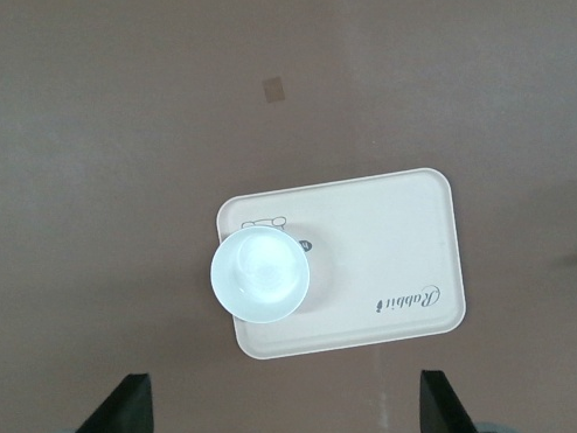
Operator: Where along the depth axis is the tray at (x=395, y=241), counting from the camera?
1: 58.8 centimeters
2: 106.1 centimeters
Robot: 1
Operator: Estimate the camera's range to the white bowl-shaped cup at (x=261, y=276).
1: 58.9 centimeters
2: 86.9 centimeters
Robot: 1
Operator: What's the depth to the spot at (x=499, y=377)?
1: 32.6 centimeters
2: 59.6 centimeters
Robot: 2
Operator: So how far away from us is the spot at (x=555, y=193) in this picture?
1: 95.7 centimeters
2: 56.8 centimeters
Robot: 2
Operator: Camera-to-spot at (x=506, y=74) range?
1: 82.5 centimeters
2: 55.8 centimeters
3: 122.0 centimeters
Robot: 2
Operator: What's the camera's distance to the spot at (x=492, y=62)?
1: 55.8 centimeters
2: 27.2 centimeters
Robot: 1
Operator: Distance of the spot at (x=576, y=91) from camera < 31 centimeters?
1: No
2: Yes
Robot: 1
